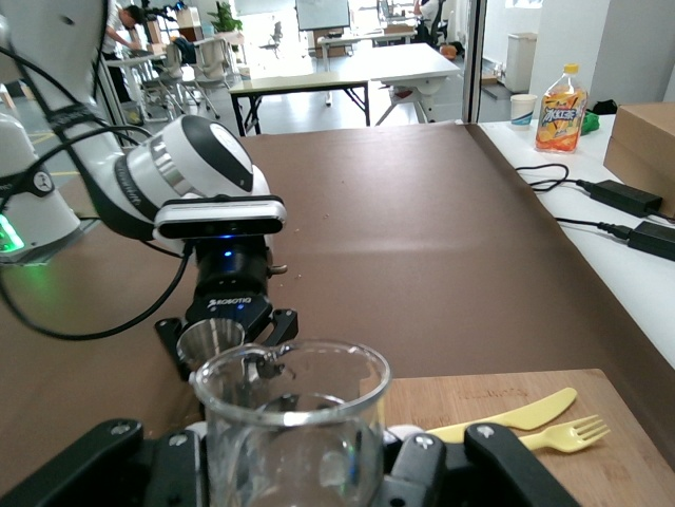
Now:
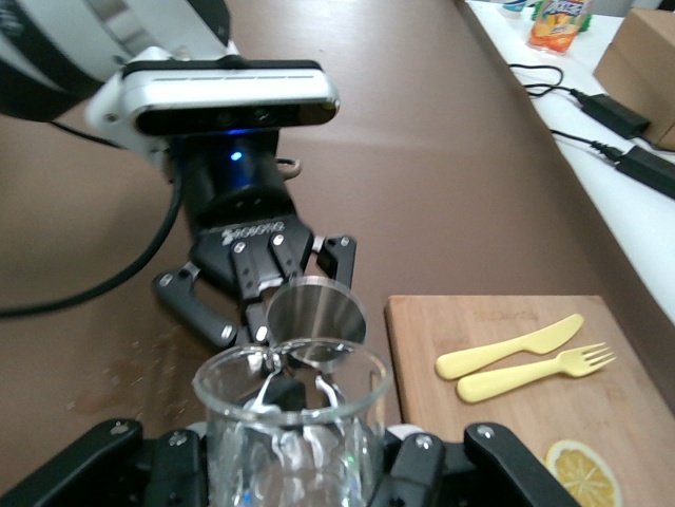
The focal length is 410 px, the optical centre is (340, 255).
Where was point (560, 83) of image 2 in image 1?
[566, 177]
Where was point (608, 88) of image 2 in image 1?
[618, 174]
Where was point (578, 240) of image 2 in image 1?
[582, 316]
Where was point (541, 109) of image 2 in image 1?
[547, 201]
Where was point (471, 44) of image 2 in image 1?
[480, 157]
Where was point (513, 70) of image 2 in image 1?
[519, 172]
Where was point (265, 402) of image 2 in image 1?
moved
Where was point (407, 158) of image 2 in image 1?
[410, 259]
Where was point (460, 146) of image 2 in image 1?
[462, 243]
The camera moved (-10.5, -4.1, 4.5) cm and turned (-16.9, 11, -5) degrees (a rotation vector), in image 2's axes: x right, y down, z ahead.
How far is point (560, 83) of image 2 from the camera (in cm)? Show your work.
In image 1: (566, 177)
Lens distortion: small
Without the rotation = (566, 177) rotated by (16.9, -11, 5) degrees = (499, 71)
Disparity in x = 499 − 560 = -61 px
Pixels from centre = 499 − 340 = 159 px
Depth = (focal length × move right − pixels from centre × move ahead) ÷ disparity = (410 × (-10.5) − 159 × 4.5) ÷ (-61) = (-4305 − 715.5) ÷ (-61) = -5020.5 ÷ (-61) = 82.3 cm
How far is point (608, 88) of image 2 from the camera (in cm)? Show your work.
In image 1: (618, 174)
Lens distortion: small
Without the rotation = (618, 174) rotated by (16.9, -11, 5) degrees = (545, 76)
Disparity in x = 545 − 608 = -63 px
Pixels from centre = 545 − 340 = 205 px
Depth = (focal length × move right − pixels from centre × move ahead) ÷ disparity = (410 × (-10.5) − 205 × 4.5) ÷ (-63) = (-4305 − 922.5) ÷ (-63) = -5227.5 ÷ (-63) = 83.0 cm
